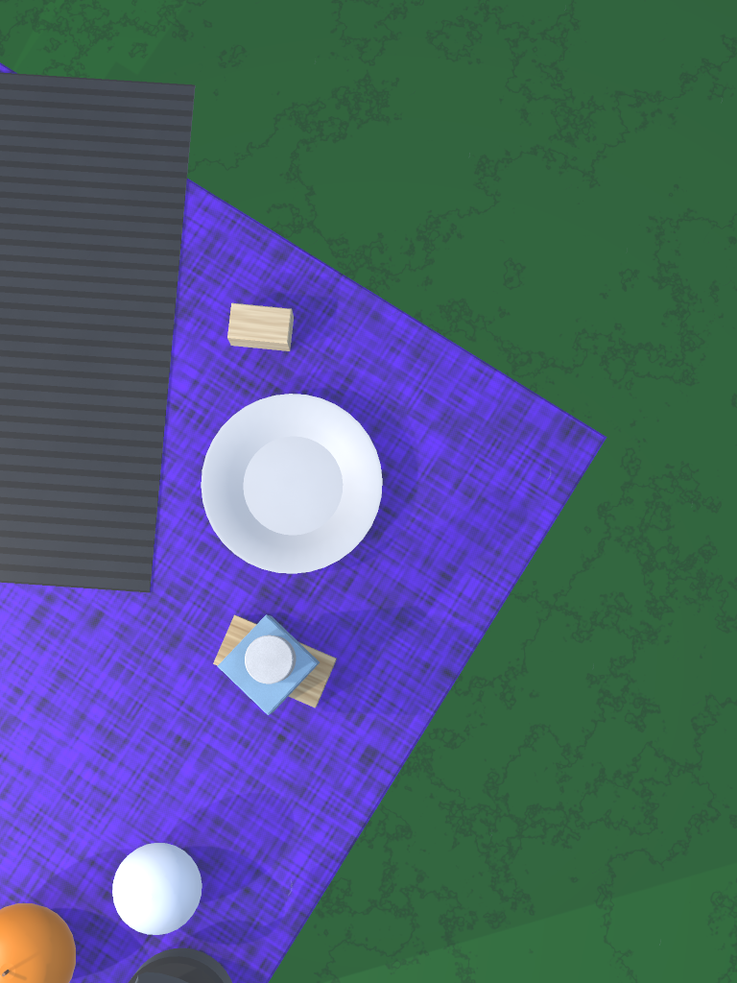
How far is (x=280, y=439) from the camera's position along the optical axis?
1.04m

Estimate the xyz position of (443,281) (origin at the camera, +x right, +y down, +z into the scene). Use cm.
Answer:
(11.3, -31.5, 193.1)

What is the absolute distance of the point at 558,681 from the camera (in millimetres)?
1859

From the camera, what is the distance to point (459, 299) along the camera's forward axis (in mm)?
1928

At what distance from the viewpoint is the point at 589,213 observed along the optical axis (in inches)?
76.49

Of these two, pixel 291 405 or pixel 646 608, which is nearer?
pixel 291 405

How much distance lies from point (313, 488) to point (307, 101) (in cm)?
110.5

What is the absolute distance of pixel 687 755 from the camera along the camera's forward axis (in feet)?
6.05

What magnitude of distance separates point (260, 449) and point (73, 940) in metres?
0.40

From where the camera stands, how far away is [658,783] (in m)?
1.84

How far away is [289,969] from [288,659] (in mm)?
1063

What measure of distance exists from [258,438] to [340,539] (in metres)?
0.11

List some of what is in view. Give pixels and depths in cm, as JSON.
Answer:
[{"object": "plate", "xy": [292, 483], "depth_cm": 103.7}, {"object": "ball", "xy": [156, 888], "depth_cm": 93.9}]

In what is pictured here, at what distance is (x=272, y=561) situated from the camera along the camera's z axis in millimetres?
1016

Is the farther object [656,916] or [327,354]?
[656,916]

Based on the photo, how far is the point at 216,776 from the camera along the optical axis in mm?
1013

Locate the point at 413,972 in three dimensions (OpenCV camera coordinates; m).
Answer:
(0.063, 0.679, 1.811)

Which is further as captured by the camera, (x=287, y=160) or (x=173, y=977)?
(x=287, y=160)
